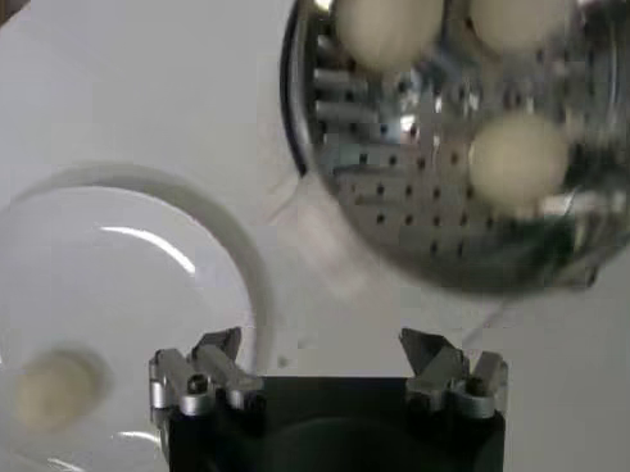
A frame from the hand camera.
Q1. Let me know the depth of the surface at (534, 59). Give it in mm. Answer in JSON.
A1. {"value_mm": 340}

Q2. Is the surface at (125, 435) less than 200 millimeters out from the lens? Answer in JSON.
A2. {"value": false}

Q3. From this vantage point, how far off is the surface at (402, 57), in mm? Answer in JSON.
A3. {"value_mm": 305}

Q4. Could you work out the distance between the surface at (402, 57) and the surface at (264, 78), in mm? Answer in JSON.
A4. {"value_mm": 182}

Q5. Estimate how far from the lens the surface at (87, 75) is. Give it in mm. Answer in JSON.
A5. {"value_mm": 409}

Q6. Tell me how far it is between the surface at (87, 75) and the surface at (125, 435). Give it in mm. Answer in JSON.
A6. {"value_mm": 390}

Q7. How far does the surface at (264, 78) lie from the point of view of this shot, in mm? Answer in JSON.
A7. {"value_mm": 440}

